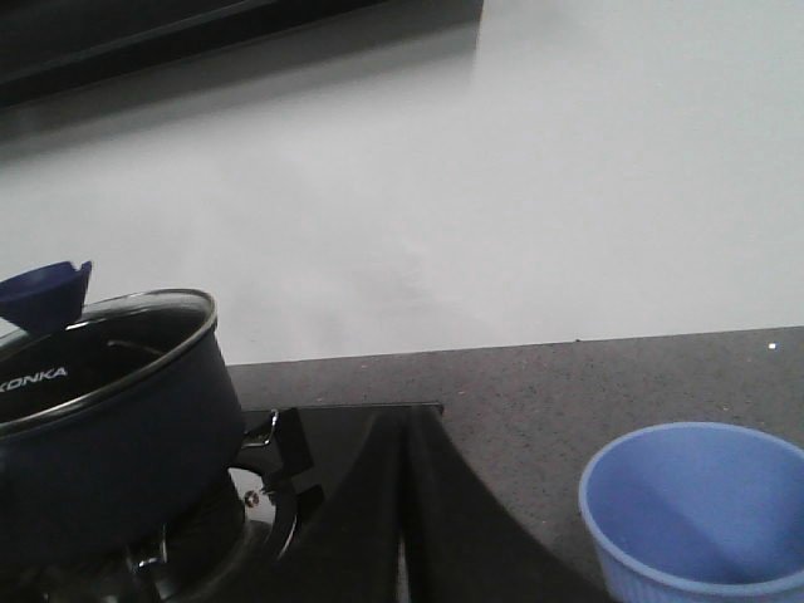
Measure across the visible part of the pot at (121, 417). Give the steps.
Physical span ≈ 14.9 cm
Edge pixels: (121, 297), (121, 545)
Span in pixels = 545 - 297 = 248 px
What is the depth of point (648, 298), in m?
0.540
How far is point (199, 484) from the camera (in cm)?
33.8
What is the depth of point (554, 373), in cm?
51.4
